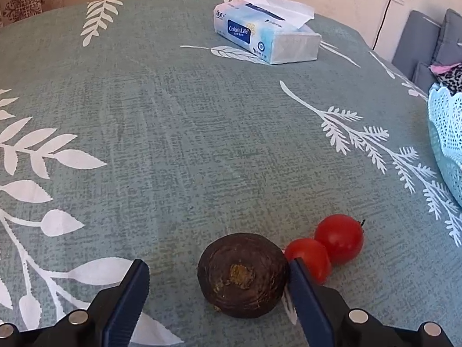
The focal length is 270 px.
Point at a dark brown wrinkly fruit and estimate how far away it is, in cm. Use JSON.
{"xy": [243, 271], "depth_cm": 11.3}
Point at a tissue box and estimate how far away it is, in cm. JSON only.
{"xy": [255, 29], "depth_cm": 27.4}
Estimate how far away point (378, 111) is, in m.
0.269
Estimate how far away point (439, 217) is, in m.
0.180
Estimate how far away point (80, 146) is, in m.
0.178
